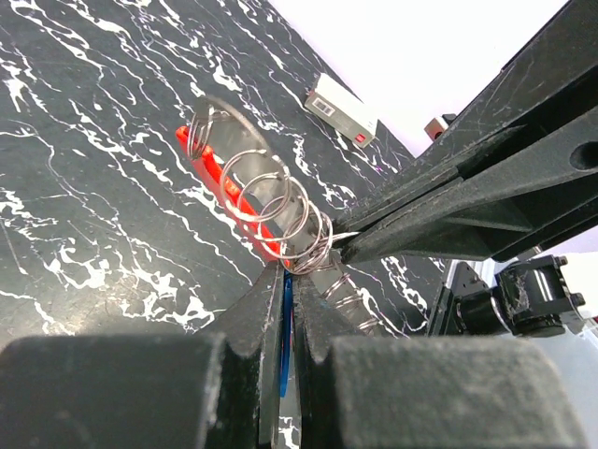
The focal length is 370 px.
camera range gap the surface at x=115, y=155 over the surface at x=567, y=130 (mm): 230
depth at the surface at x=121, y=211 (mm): 321
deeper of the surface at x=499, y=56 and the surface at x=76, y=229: surface at x=499, y=56
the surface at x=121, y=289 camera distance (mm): 293
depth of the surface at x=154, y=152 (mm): 368
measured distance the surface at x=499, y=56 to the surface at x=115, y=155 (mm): 571
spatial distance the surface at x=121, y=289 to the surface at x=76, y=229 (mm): 61
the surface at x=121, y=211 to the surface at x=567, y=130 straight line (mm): 316
